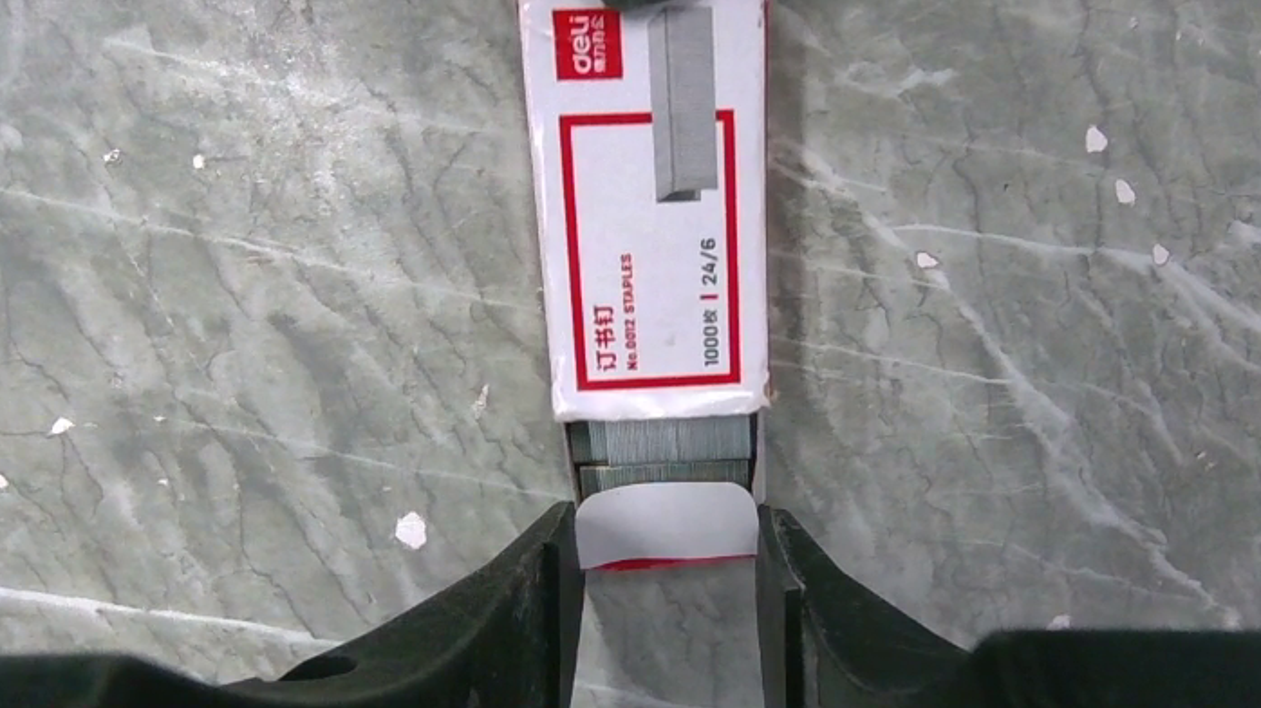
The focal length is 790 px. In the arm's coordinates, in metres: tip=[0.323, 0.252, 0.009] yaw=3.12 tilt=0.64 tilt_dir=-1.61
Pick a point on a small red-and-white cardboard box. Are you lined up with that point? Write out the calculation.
Small red-and-white cardboard box: at (644, 76)
Going straight down, the gripper lands at: (674, 524)
Offset right in the picture ≈ -0.004 m
Offset up in the picture ≈ 0.076 m
Picture right, in the arm's axes = (cos(yaw), sin(yaw)) = (cos(3.12), sin(3.12)) = (-1.000, 0.022)
Picture up, in the arm's axes = (-sin(yaw), cos(yaw)) = (-0.022, -1.000)
Move = offset right · picture right + offset up · picture up = -0.004 · (-1.000, 0.022) + 0.076 · (-0.022, -1.000) = (0.002, -0.076) m
Target = tip + move = (0.323, 0.252) + (0.002, -0.076) = (0.325, 0.176) m
Length of the move = √(0.002² + (-0.076)²) = 0.076 m
Lined up (within 0.02 m)? 0.076 ≥ 0.02, so no
